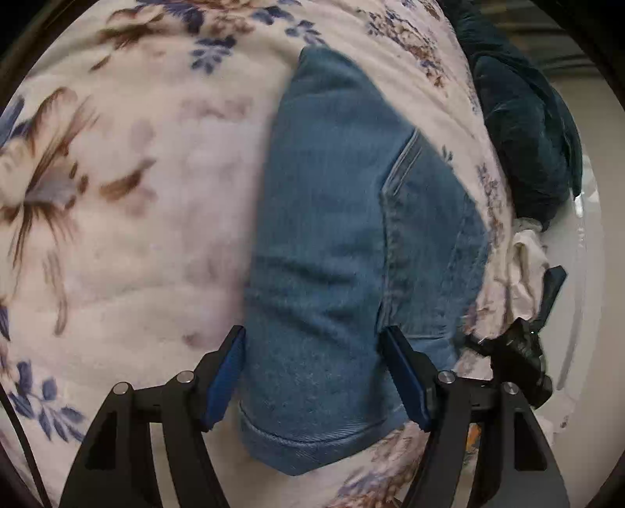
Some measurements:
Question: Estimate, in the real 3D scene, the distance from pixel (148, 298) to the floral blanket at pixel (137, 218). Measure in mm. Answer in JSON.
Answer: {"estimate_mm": 41}

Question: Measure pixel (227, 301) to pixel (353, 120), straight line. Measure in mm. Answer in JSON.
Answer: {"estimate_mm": 123}

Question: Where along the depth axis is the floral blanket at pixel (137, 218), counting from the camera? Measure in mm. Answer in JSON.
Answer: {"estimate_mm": 96}

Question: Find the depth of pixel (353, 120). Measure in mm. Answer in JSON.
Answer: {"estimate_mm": 115}

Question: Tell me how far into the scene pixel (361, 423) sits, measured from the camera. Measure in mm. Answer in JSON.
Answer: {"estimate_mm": 97}

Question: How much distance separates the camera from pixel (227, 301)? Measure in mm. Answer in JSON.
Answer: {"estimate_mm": 126}

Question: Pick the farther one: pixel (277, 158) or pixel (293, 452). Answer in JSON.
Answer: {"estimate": "pixel (277, 158)"}

